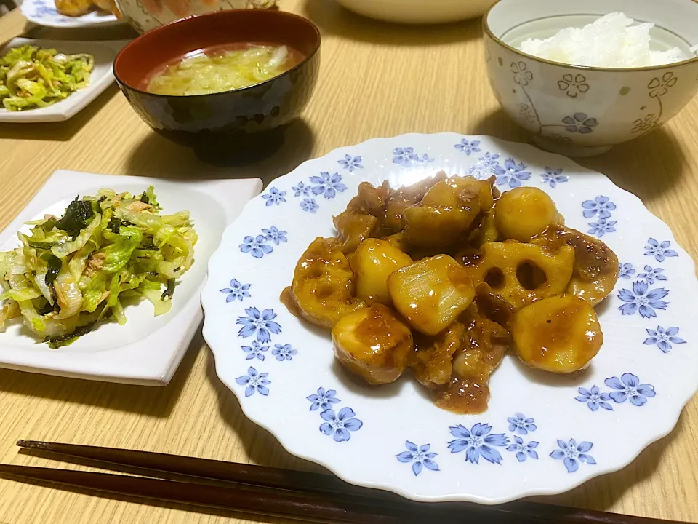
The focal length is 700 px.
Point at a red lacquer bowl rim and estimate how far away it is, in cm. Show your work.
Pixel: (214, 14)
Opposite edges: (112, 67), (320, 35)
Size in the image = √((320 − 112)² + (67 − 35)²) = 210 px
Real size ≈ 12.5 cm
Distance = focal length × real size / size in the image = 700 × 12.5 / 210 = 41.7 cm
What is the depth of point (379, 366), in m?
0.26
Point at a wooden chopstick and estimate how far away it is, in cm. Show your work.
Pixel: (206, 469)
Opposite edges: (17, 443), (395, 495)
Size in the image = √((395 − 17)² + (495 − 443)²) = 382 px
Real size ≈ 14.1 cm
Distance = focal length × real size / size in the image = 700 × 14.1 / 382 = 25.8 cm
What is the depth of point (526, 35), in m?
0.41
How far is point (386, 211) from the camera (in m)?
0.32
